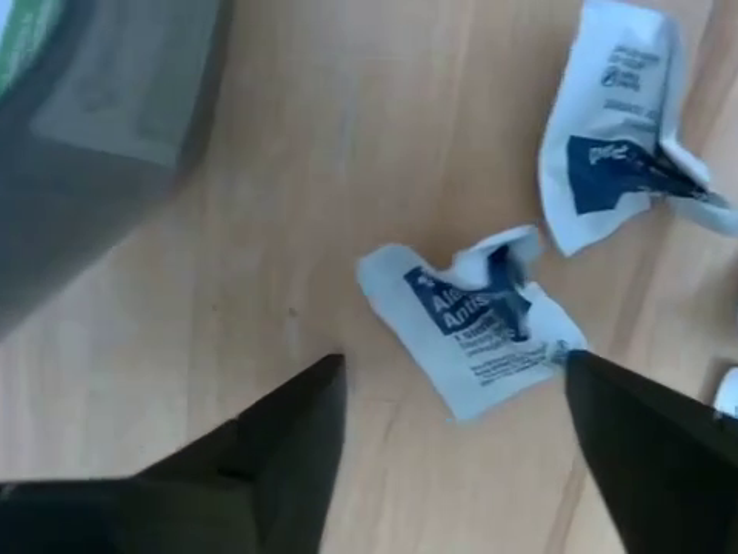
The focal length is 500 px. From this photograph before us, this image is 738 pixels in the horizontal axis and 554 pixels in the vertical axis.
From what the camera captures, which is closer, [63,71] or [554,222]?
[63,71]

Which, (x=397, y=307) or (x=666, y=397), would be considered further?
(x=397, y=307)

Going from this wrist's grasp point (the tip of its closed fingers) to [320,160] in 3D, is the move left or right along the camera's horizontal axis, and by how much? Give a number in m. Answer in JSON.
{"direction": "left", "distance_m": 0.028}

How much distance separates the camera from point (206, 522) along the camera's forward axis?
50 millimetres

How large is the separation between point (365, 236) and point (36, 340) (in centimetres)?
6.8

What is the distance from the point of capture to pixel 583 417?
93 mm

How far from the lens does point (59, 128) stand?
0.073 meters

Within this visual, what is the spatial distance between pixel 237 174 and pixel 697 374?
0.367ft

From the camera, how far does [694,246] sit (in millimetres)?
104

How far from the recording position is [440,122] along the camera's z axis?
0.095 meters

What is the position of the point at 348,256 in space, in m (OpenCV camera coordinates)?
(-0.004, -0.004, 0.101)

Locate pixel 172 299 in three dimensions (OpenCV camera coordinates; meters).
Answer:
(-0.039, 0.004, 0.102)

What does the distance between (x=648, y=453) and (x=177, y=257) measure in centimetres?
8.9

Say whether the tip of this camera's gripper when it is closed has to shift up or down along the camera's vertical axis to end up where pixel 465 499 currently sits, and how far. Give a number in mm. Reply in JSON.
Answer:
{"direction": "down", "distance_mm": 33}

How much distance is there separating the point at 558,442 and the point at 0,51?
0.126m

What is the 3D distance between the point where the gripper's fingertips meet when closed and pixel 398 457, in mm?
25

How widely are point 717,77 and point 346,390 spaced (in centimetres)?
10.0

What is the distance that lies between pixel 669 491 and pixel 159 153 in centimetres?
8.9

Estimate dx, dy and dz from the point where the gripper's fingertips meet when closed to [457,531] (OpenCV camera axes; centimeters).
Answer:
(0.3, 4.2, 1.2)

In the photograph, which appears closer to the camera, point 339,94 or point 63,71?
point 63,71

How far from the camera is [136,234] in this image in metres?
0.098

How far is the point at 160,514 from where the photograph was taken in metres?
0.043

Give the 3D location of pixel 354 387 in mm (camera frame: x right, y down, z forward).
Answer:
(-3, 24, 108)

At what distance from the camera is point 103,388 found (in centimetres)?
10.6

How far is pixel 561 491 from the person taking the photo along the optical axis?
0.388 ft
